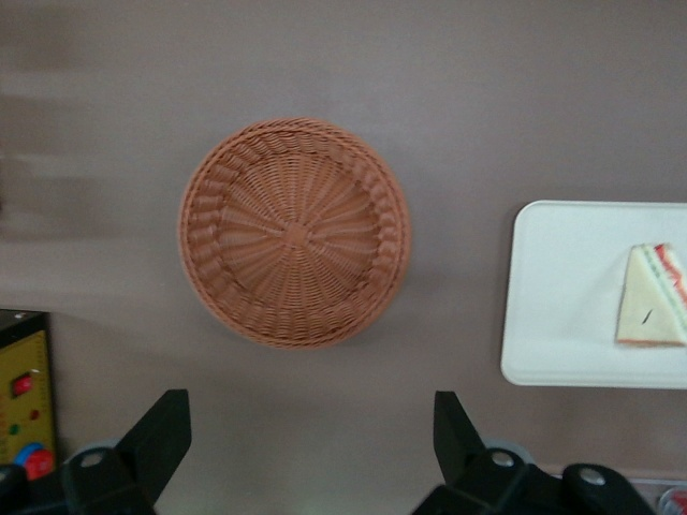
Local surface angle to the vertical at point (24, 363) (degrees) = 1°
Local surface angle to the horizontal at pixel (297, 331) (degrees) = 52°
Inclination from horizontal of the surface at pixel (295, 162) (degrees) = 7°
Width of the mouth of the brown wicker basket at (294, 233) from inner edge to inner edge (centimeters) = 27 cm
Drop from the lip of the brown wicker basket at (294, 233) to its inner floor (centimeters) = 5 cm
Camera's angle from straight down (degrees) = 10°
